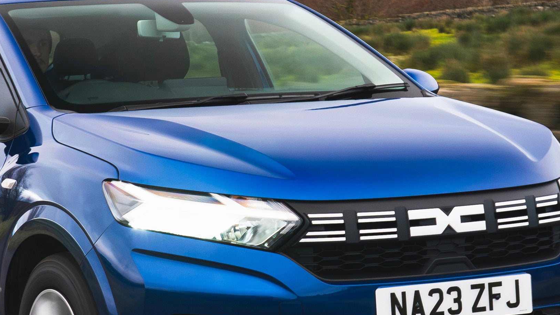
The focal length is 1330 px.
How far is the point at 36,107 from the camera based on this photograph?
15.7ft

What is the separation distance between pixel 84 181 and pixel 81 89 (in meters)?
0.70

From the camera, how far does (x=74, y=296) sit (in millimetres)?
4338

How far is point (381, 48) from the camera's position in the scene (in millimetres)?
38287

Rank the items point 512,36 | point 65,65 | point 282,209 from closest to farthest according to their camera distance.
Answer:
point 282,209, point 65,65, point 512,36

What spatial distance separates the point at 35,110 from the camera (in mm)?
4780

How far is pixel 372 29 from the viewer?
155 ft

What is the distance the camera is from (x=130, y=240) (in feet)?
13.5

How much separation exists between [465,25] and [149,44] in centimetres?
4274

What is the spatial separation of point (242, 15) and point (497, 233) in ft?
6.54

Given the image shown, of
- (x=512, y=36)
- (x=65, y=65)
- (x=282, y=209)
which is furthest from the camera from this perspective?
(x=512, y=36)

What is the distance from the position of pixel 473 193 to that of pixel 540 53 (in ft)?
88.9

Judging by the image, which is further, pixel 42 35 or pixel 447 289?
pixel 42 35

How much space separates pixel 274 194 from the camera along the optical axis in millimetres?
4023

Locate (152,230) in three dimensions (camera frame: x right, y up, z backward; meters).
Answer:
(-0.39, -0.23, -4.10)

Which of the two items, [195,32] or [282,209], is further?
[195,32]

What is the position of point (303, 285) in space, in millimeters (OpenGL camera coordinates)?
(71, -384, -3995)

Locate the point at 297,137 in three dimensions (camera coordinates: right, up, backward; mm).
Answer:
(58, 64, -4362)

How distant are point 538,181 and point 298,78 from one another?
1.42 metres

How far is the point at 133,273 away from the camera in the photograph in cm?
410

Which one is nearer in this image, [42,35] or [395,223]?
[395,223]

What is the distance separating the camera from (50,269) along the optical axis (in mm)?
4460

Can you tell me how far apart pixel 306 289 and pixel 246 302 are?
0.18 metres
